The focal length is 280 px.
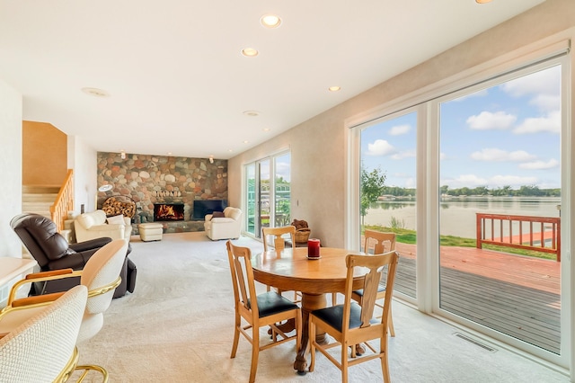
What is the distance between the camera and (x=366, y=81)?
3.33 m

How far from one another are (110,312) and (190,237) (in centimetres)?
524

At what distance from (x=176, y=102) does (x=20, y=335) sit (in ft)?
12.9

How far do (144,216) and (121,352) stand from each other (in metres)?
7.74

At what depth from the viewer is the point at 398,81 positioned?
10.3 ft

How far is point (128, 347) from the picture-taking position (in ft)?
7.41

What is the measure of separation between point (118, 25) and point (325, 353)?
2.85m

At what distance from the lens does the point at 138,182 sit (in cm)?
916

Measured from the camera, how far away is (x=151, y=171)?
934 centimetres

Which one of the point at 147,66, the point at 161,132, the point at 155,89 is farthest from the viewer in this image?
the point at 161,132

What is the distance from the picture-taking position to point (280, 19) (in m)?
2.15

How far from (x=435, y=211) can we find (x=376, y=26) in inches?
71.6

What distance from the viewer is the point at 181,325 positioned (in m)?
2.65

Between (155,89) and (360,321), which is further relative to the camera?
(155,89)

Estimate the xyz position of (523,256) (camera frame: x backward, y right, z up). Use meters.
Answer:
(-2.24, 1.90, -0.53)

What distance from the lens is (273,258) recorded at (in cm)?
239

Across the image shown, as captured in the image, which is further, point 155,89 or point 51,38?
point 155,89

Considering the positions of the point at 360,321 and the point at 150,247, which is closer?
the point at 360,321

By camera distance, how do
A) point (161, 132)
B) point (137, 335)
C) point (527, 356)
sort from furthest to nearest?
point (161, 132)
point (137, 335)
point (527, 356)

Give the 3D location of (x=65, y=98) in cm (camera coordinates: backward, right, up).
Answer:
(-389, -312, 130)

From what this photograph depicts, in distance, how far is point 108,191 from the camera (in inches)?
345

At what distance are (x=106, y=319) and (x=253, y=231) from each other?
5.67 meters

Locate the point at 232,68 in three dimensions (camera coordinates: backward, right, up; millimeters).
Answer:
(-3002, -599, 1329)
